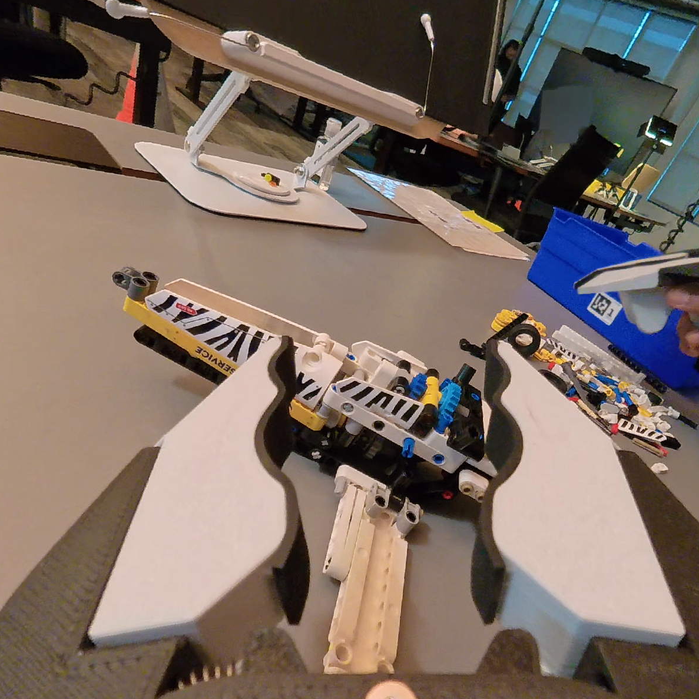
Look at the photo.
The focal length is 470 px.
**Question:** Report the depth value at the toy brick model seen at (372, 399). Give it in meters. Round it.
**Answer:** 0.20 m

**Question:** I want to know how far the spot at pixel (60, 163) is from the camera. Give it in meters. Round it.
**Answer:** 0.45 m

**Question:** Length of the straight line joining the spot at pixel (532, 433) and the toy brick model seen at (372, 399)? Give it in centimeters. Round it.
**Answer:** 12 cm

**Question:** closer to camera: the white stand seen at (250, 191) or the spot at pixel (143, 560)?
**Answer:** The spot at pixel (143, 560)

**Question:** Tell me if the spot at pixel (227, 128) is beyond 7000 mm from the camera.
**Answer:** No

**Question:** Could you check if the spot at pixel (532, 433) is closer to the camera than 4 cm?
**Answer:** No

